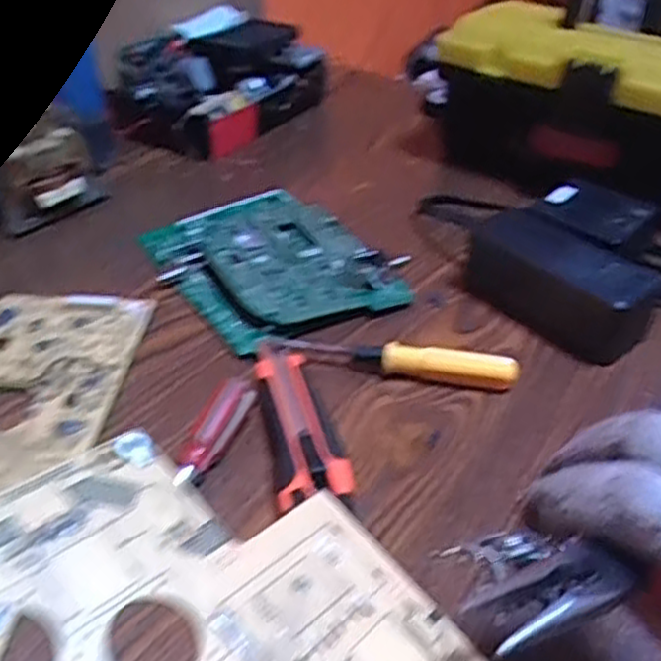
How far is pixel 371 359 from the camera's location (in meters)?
0.479

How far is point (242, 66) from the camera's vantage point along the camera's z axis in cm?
74.4

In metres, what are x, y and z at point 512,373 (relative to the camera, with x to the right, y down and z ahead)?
(0.114, 0.027, 0.464)

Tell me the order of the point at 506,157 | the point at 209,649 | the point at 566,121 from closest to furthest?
1. the point at 209,649
2. the point at 566,121
3. the point at 506,157

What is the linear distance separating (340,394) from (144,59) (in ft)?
1.529

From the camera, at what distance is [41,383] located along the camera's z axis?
470 mm

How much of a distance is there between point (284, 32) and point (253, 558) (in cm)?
70.9

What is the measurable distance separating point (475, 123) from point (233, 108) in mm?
246

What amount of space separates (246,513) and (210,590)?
19.0 cm

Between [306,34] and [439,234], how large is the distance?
139.8 centimetres

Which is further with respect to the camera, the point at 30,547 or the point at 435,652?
the point at 435,652

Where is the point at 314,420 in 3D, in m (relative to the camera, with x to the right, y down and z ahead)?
(-0.009, 0.052, 0.431)

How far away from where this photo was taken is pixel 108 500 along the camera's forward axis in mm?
209

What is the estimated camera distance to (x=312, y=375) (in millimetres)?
474

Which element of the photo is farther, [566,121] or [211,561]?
[566,121]

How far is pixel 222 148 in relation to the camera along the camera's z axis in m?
0.744

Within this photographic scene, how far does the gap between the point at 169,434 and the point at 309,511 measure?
0.752 ft

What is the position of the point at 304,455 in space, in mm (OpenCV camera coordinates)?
(-14, 69, 408)

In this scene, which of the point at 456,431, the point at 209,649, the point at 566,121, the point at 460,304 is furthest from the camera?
the point at 566,121

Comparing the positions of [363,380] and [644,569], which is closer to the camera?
[644,569]

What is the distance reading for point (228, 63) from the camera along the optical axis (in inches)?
29.27

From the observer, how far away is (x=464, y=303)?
0.540 m

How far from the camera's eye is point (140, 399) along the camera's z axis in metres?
0.467
